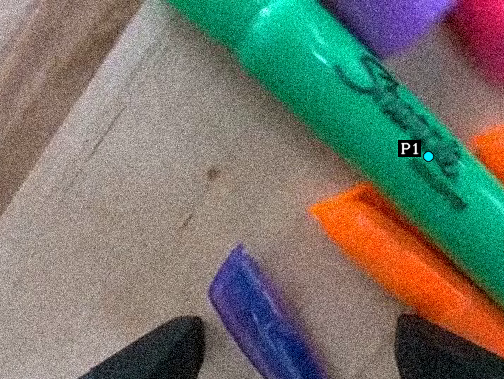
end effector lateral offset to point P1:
1.7cm right
